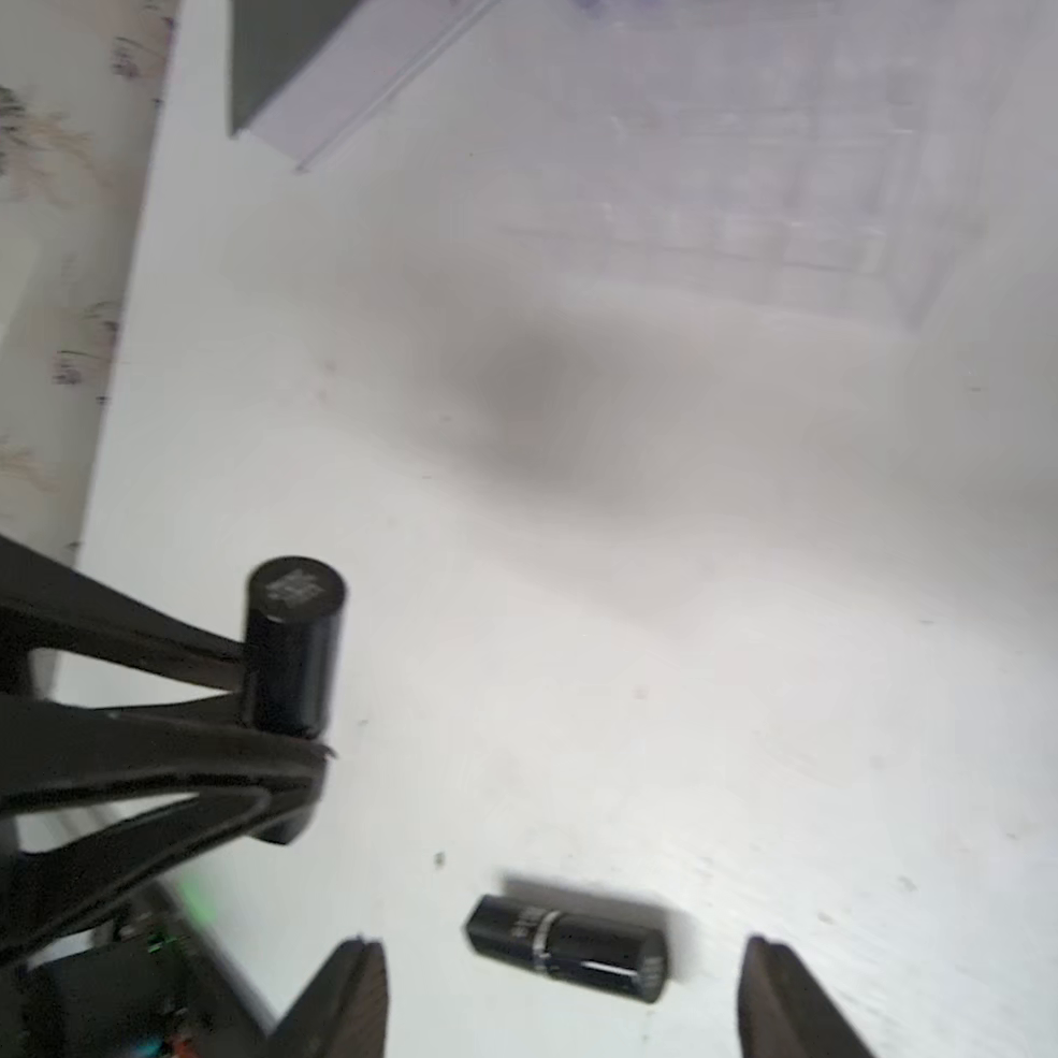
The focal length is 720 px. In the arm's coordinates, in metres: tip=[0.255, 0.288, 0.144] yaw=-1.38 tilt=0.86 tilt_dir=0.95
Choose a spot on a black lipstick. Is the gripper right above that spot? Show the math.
Black lipstick: at (295, 626)
Going straight down, the gripper lands at: (865, 812)
Error right in the picture ≈ -0.069 m
Error up in the picture ≈ 0.045 m
Picture right, in the arm's axes = (cos(yaw), sin(yaw)) = (cos(-1.38), sin(-1.38)) = (0.190, -0.982)
Picture up, in the arm's axes = (-sin(yaw), cos(yaw)) = (0.982, 0.190)
Move = error right * picture right + error up * picture up = -0.069 * (0.190, -0.982) + 0.045 * (0.982, 0.190) = (0.031, 0.076) m
Goal = tip + move = (0.255, 0.288) + (0.031, 0.076) = (0.286, 0.364) m
Length of the move = sqrt(0.031^2 + 0.076^2) = 0.082 m
Lined up (within 0.02 m)? 0.082 >= 0.02, so no
